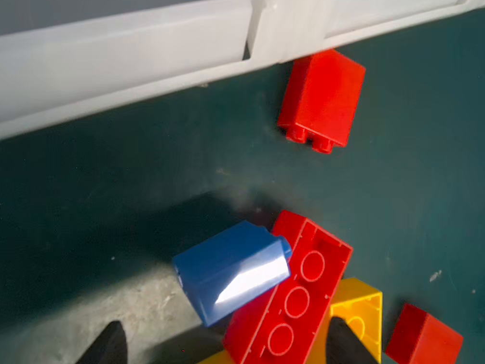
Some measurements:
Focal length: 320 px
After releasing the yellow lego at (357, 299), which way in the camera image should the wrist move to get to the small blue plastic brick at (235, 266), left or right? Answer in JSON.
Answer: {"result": "left"}
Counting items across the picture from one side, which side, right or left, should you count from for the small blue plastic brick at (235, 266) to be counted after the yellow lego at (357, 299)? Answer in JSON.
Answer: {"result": "right"}
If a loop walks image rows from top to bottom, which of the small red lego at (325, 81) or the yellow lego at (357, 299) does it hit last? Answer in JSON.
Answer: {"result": "the yellow lego"}
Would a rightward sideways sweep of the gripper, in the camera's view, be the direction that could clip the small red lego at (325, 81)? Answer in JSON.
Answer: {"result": "yes"}
